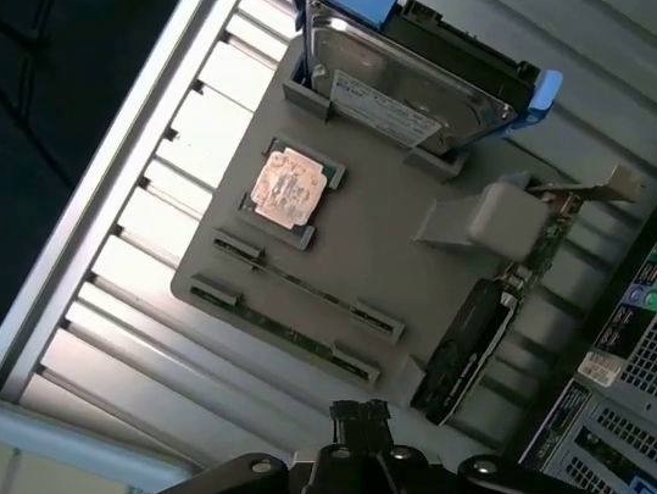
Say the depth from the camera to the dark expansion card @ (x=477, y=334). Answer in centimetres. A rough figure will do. ~28 cm.
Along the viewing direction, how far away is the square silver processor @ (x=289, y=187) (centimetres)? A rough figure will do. ~33 cm.
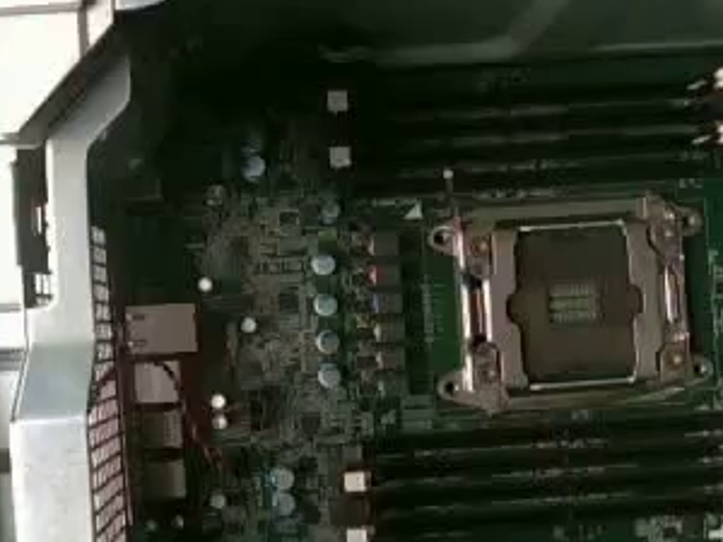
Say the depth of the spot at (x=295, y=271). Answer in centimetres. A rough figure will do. ~35 cm.
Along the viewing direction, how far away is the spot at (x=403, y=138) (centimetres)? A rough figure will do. ~36 cm.
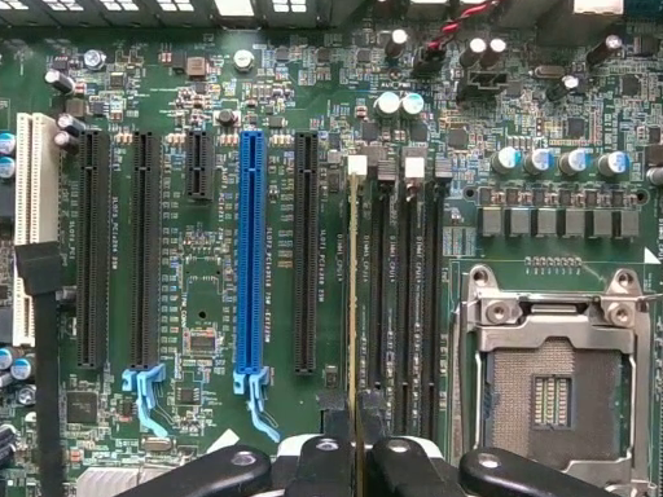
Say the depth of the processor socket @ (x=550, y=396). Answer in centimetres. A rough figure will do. ~20 cm.
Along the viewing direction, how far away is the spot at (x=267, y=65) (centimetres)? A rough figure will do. ~20 cm.
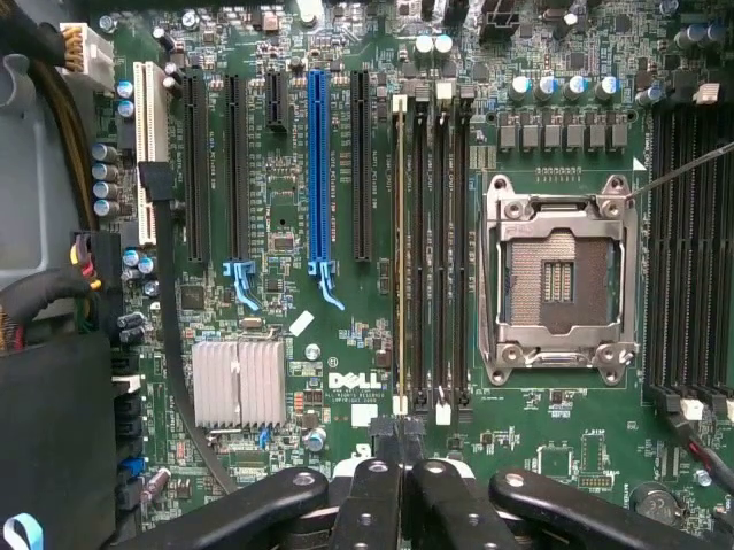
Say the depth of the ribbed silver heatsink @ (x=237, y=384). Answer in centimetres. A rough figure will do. ~22 cm.
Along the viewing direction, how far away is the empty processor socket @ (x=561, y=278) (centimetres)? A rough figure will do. ~22 cm.
